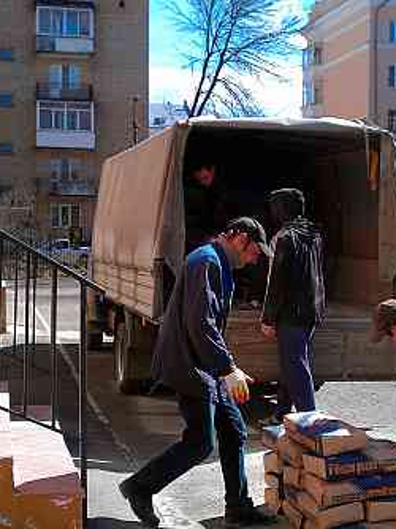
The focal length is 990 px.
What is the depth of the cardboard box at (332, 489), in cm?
530.9
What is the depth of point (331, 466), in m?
5.38
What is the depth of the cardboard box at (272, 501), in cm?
596.5
